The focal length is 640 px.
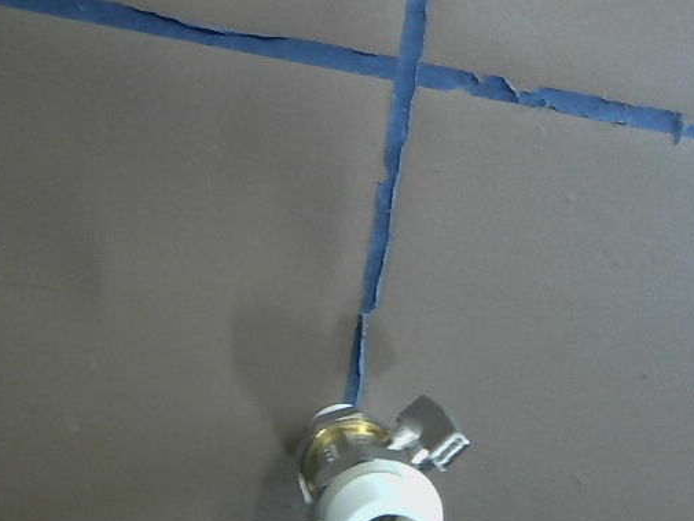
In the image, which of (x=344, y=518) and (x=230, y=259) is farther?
(x=230, y=259)

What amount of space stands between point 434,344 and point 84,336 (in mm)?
149

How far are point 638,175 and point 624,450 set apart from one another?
12.5 cm

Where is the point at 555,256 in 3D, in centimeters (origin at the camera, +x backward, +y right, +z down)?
(-28.6, 9.3, -0.2)

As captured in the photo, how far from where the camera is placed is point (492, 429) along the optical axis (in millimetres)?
286

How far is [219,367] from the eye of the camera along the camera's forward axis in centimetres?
27.1

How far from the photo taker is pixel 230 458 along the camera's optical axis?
0.896 ft

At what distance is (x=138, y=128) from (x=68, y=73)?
0.116ft

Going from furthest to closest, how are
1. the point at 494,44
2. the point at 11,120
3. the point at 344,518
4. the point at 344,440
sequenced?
the point at 494,44 > the point at 11,120 > the point at 344,440 > the point at 344,518

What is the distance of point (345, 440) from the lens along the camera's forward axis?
0.762 feet

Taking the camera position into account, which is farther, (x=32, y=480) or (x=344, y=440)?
(x=32, y=480)

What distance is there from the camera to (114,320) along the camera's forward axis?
0.870 ft

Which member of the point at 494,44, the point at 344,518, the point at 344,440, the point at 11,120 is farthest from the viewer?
the point at 494,44

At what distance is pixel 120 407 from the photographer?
0.876 feet

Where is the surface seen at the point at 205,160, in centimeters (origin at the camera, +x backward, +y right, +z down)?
(-26.6, -5.9, -4.2)

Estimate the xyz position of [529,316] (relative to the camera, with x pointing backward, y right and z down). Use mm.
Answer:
(-286, 81, 25)

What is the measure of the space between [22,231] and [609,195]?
25.2 cm

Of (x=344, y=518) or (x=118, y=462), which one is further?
(x=118, y=462)

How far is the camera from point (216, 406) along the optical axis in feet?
0.89

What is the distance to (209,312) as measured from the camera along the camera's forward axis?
269 millimetres

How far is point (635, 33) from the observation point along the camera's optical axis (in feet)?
0.94

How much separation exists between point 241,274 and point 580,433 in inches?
6.62

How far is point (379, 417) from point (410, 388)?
18 millimetres
